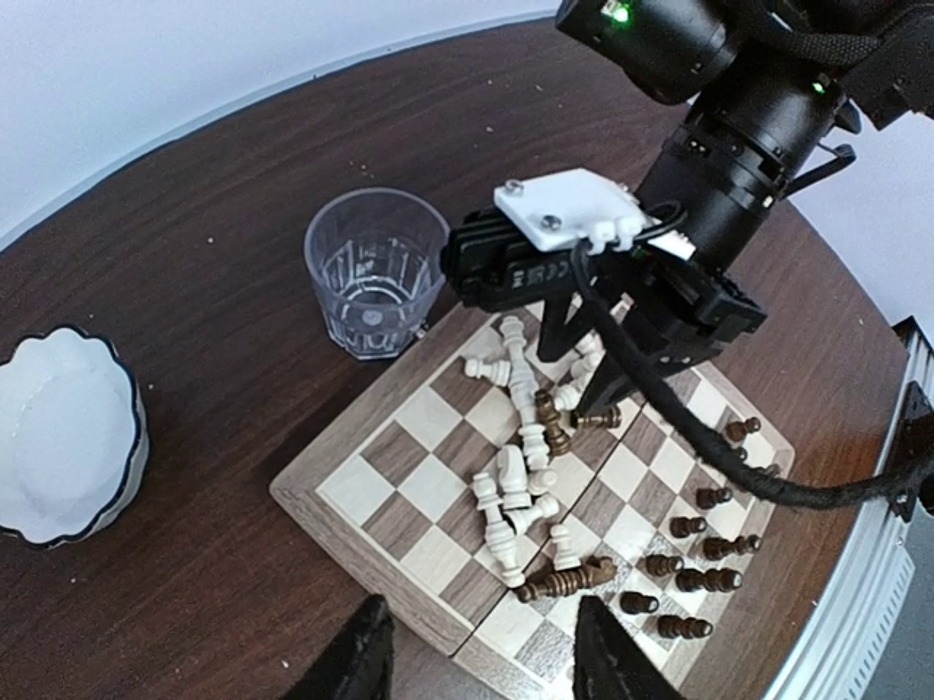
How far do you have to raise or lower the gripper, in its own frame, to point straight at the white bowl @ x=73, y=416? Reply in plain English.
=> For the arm to point straight at the white bowl @ x=73, y=416, its up/down shift in the gripper frame is 49 mm down.
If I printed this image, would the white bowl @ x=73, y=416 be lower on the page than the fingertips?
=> No.
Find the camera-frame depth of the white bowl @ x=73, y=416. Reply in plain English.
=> From the viewpoint of this photo, the white bowl @ x=73, y=416 is 252 mm away.
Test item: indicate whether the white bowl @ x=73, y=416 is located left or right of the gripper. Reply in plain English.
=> Compared with the jaws, the white bowl @ x=73, y=416 is off to the left.
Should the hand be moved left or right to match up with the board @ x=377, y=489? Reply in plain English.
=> Horizontally, the board @ x=377, y=489 is offset from the gripper to the left.
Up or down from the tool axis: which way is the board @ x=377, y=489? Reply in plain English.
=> In the gripper frame, pointing straight at the board @ x=377, y=489 requires the gripper to move down.
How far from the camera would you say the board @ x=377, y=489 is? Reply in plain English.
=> The estimated depth of the board @ x=377, y=489 from the camera is 274 mm.
